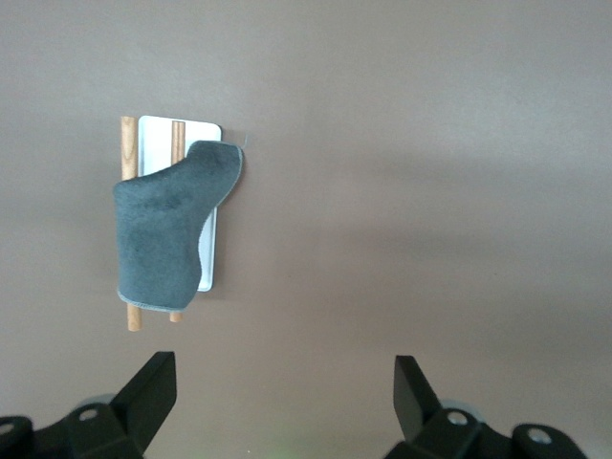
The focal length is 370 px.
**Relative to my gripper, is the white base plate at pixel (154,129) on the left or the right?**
Left.

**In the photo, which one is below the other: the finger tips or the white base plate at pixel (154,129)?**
The finger tips.

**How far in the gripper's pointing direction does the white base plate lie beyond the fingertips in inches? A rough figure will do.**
13 inches.

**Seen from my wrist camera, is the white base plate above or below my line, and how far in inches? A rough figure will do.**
Up: 7 inches.

